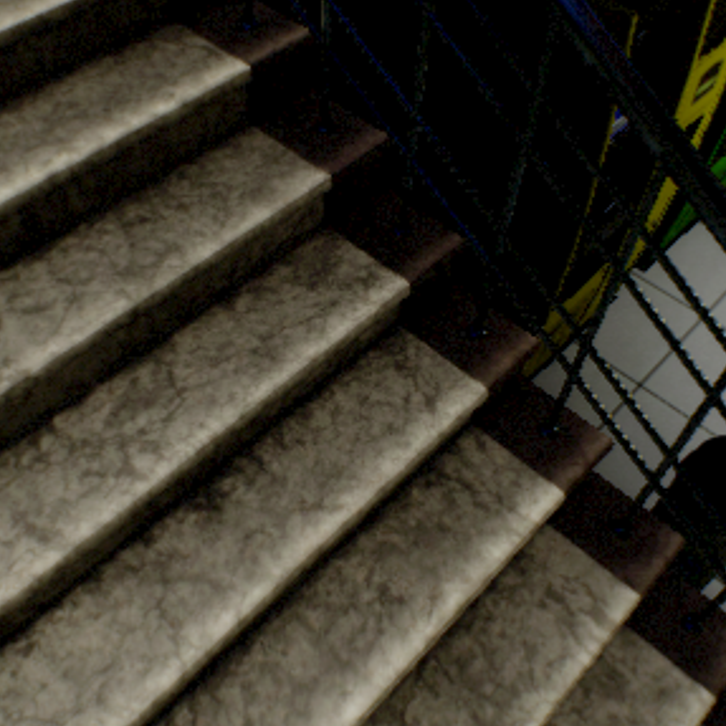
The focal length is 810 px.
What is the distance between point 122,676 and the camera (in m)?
1.64

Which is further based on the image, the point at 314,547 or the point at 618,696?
the point at 618,696

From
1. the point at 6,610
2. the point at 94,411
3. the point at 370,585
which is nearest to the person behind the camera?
the point at 6,610

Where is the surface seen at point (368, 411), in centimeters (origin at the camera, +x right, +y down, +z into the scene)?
(1, 12, 205)

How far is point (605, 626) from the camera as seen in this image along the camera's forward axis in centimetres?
212

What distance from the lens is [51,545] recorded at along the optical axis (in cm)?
161

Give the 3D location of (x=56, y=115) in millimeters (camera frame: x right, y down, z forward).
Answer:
(-730, -588, 1873)

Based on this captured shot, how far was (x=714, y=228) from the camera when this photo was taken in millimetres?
1484

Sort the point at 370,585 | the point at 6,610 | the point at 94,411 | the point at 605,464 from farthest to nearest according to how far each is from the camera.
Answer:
the point at 605,464 > the point at 370,585 > the point at 94,411 > the point at 6,610

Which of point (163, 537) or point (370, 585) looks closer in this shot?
point (163, 537)

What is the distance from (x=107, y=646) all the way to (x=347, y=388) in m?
0.83

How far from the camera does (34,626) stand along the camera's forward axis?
5.53 feet

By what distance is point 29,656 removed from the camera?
1.65 m

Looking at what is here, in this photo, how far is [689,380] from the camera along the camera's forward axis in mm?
3263

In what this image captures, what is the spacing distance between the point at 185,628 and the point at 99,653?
180 mm

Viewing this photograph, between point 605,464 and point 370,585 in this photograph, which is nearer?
point 370,585

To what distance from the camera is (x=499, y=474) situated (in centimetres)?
217

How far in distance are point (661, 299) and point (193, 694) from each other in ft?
8.46

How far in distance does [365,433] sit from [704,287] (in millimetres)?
2194

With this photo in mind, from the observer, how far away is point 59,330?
1.71 m

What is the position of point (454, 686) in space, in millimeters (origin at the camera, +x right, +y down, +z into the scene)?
(216, 791, 2008)

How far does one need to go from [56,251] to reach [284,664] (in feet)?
3.56

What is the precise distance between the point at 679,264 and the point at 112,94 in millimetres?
2641
